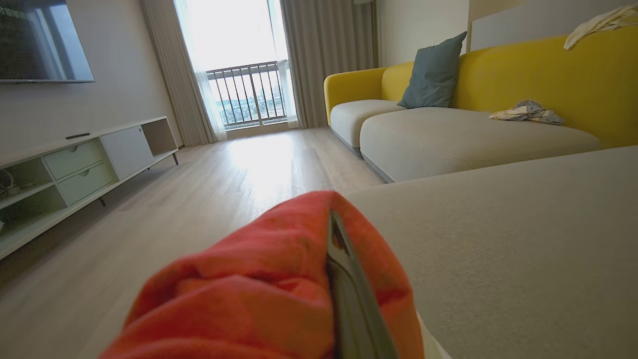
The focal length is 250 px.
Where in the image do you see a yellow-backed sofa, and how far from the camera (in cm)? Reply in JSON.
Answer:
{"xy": [523, 75], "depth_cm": 102.0}

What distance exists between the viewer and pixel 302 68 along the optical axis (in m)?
3.319

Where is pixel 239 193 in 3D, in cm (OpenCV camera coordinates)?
(-51.2, 8.8, 160.6)

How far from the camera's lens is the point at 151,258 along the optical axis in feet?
3.474

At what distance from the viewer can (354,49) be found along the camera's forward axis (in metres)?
3.313

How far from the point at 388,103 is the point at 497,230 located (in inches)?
70.12

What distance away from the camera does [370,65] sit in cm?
340.7

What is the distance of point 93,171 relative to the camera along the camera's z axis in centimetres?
146.0

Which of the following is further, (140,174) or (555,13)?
(140,174)

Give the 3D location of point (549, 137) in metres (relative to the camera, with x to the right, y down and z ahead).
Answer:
(0.695, -0.128, 0.723)

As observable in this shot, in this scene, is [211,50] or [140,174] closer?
[140,174]

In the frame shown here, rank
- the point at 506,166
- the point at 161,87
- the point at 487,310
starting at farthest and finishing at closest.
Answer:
the point at 161,87, the point at 506,166, the point at 487,310

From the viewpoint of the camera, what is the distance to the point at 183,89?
316.6 cm

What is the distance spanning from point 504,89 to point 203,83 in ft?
10.784

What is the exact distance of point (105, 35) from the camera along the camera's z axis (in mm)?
2145

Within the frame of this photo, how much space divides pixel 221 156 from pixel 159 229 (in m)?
1.442

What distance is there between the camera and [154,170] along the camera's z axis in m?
2.438

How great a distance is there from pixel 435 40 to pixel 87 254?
2.800 meters
